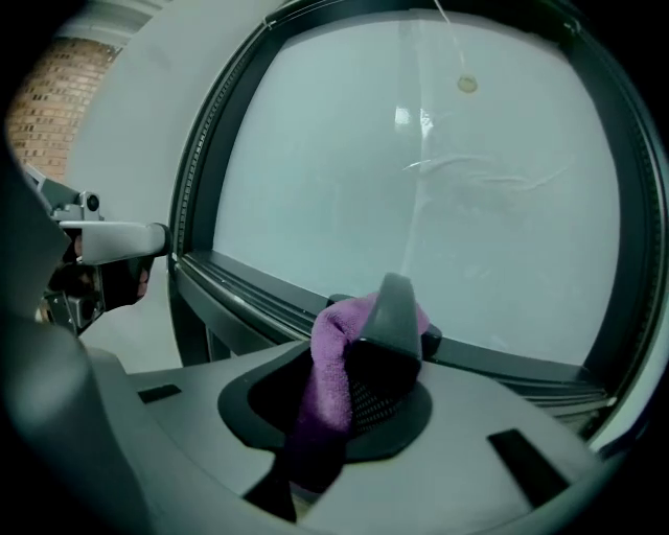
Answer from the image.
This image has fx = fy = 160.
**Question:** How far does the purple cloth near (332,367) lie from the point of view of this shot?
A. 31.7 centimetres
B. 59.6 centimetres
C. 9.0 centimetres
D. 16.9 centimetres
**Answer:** C

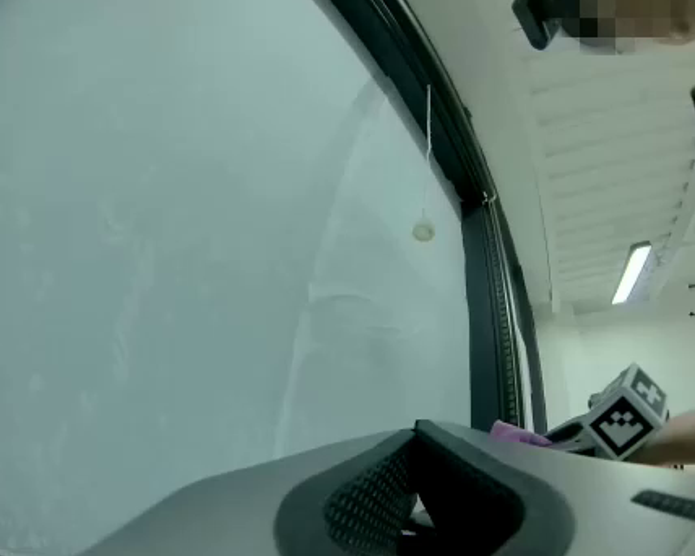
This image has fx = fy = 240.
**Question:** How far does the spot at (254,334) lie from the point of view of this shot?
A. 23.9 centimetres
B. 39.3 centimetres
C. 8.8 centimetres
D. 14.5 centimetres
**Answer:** D

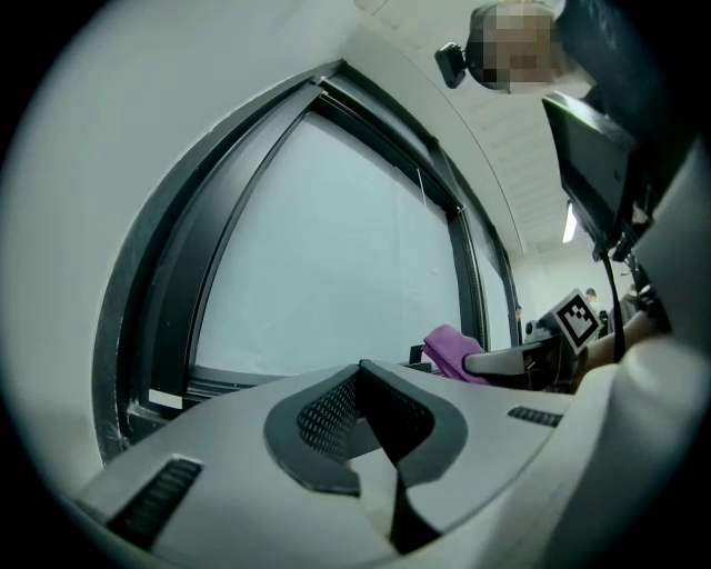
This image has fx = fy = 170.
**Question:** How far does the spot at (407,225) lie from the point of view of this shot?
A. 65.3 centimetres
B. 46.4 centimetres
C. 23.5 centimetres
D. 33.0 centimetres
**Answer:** B

